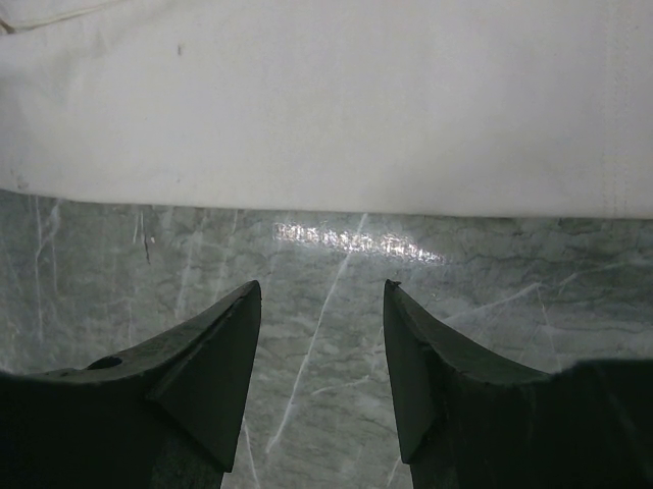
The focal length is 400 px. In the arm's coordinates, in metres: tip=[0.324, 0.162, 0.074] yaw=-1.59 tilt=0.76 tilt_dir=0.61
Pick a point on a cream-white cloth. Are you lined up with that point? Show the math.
Cream-white cloth: pixel (459, 107)
Spot straight below the gripper: (385, 249)
Offset right in the picture ≈ 0.033 m
Offset up in the picture ≈ 0.067 m
Picture right, in the arm's axes = (cos(yaw), sin(yaw)) = (cos(-1.59), sin(-1.59)) = (-0.019, -1.000)
Picture up, in the arm's axes = (-sin(yaw), cos(yaw)) = (1.000, -0.019)
Move = offset right × picture right + offset up × picture up = 0.033 × (-0.019, -1.000) + 0.067 × (1.000, -0.019) = (0.066, -0.034) m
New position = tip + move = (0.324, 0.162) + (0.066, -0.034) = (0.390, 0.128) m
Distance to move = √(0.066² + (-0.034)²) = 0.074 m
Lined up (within 0.02 m)? 0.074 ≥ 0.02, so no
